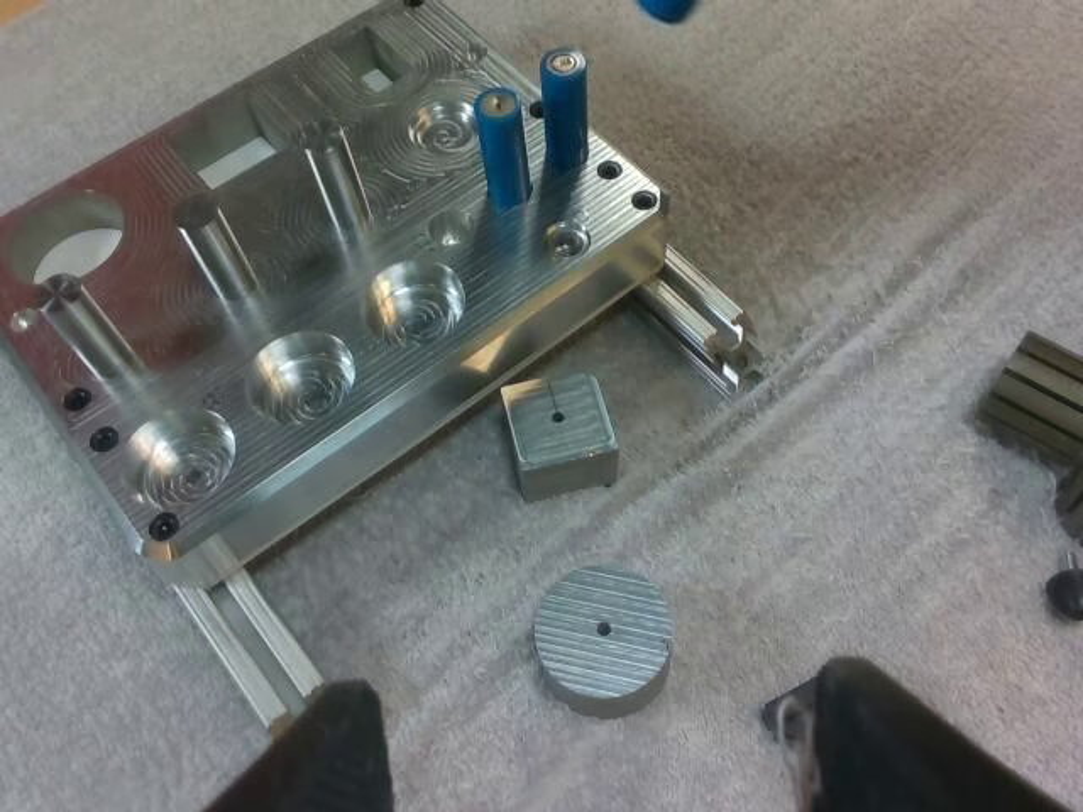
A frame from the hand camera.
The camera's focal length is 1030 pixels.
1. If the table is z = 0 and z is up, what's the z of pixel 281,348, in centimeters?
Its height is 5.6 cm.
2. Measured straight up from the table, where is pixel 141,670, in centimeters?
Its height is 0.0 cm.
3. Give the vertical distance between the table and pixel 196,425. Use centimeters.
It's 5.6 cm up.
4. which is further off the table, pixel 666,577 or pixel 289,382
It's pixel 289,382.
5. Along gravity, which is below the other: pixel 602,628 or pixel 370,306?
It's pixel 602,628.
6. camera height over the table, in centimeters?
It's 38.4 cm up.
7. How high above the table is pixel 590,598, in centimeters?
It's 2.7 cm up.
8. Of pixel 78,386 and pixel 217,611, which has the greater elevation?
It's pixel 78,386.
